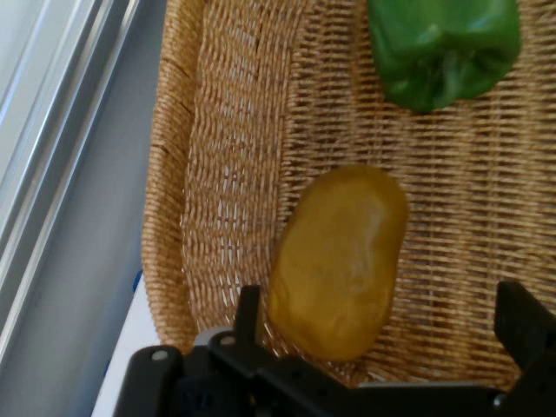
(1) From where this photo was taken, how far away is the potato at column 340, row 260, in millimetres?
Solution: 229 millimetres.
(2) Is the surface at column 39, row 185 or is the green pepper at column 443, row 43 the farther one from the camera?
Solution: The surface at column 39, row 185.
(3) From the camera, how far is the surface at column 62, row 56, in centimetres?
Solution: 39.7 centimetres.
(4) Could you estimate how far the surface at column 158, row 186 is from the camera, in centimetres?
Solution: 24.2 centimetres.
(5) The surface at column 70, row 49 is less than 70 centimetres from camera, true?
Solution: Yep.
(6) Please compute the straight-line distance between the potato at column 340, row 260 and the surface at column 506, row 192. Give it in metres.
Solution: 0.100 metres.
